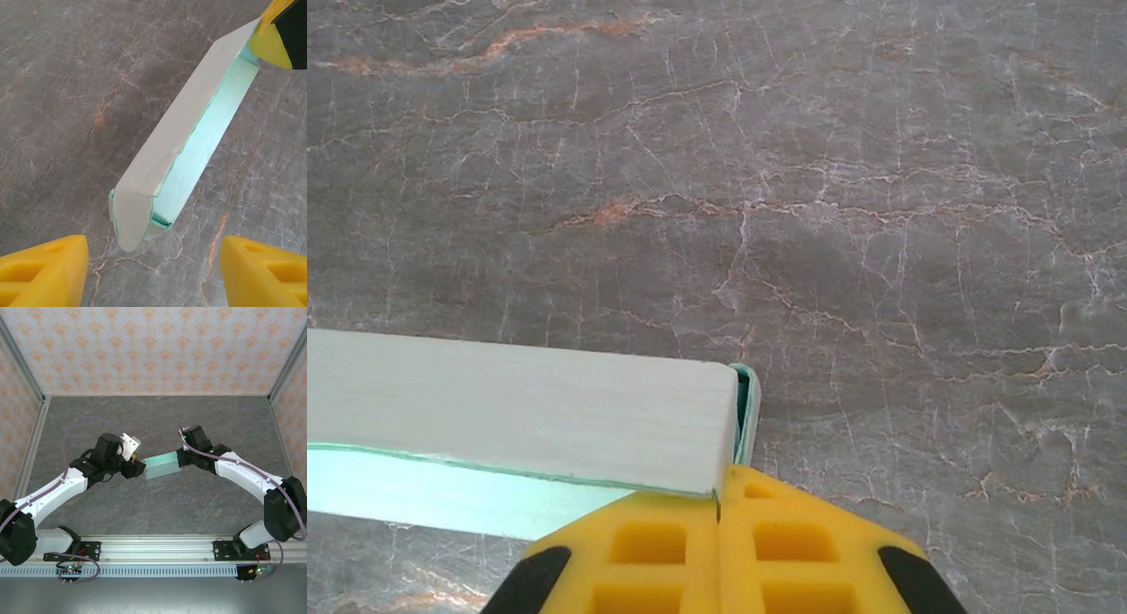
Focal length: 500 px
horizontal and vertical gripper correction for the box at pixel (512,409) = Left by 1.5 inches, up by 0.6 inches.
